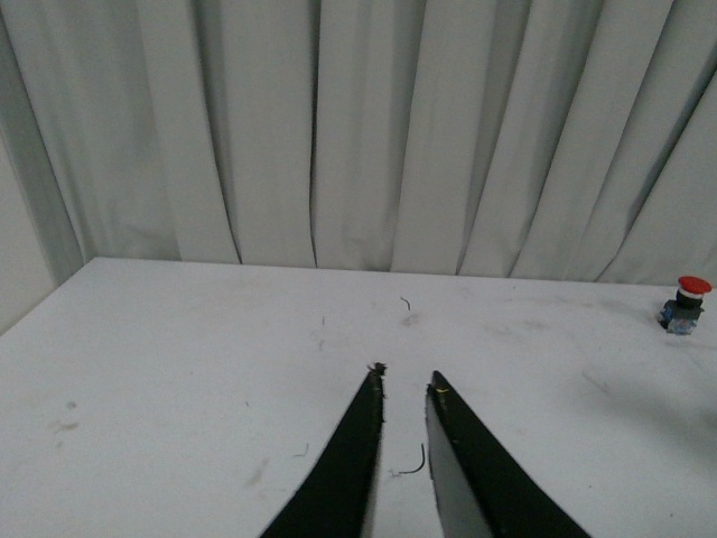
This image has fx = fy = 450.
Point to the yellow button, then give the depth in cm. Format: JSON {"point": null, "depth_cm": null}
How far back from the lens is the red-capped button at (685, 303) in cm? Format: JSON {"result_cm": 59.8}
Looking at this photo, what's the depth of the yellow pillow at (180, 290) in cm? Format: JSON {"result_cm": null}
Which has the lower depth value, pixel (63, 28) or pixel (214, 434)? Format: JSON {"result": "pixel (214, 434)"}
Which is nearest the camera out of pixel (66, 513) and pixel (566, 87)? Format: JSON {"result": "pixel (66, 513)"}
